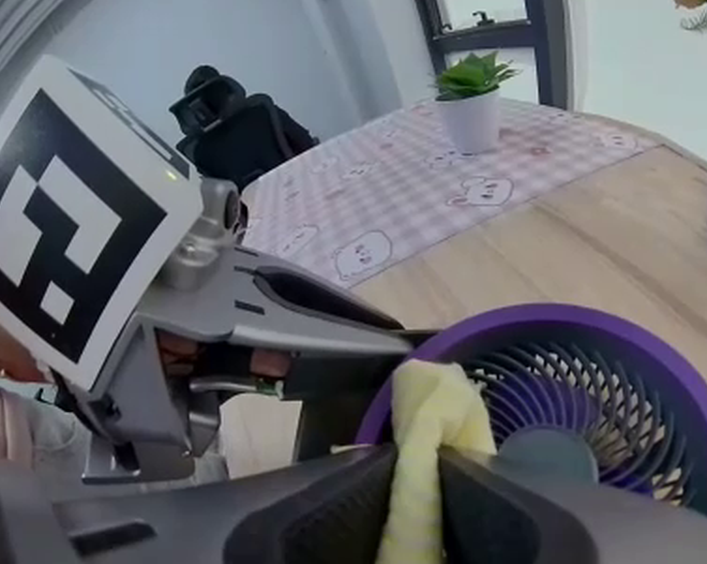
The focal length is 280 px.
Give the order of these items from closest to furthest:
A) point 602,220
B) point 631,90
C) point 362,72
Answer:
point 602,220 < point 631,90 < point 362,72

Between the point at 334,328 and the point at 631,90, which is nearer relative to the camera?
the point at 334,328

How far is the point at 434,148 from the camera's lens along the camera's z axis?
516 millimetres

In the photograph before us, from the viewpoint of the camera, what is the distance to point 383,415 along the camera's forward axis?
12.3 centimetres

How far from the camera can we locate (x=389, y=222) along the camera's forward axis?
1.268ft

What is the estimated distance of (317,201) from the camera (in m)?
0.550

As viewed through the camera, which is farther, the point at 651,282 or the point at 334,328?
the point at 651,282

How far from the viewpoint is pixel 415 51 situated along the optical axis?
1429 millimetres

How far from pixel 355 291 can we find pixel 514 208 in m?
0.213

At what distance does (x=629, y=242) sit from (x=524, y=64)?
1.171 m

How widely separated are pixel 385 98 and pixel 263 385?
220.6cm

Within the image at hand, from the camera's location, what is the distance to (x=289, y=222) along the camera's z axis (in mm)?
539

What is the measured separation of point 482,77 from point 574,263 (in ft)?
1.057

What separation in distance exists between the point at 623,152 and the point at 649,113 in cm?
58.9

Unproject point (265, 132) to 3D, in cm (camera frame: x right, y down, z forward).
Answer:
(-42.8, -69.3, 126.9)

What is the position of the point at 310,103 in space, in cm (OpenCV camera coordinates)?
(-41.1, -149.4, 224.9)

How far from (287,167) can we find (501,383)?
2.906 feet

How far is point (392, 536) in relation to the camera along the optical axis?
0.085 m

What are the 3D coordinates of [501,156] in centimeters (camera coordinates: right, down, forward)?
(22.9, -21.0, 39.8)

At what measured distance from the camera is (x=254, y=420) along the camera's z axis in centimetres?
25.4

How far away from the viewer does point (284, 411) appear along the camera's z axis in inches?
9.69

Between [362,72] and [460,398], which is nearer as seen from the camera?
[460,398]

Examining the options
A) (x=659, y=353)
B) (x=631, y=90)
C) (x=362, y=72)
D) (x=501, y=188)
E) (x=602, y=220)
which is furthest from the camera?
(x=362, y=72)
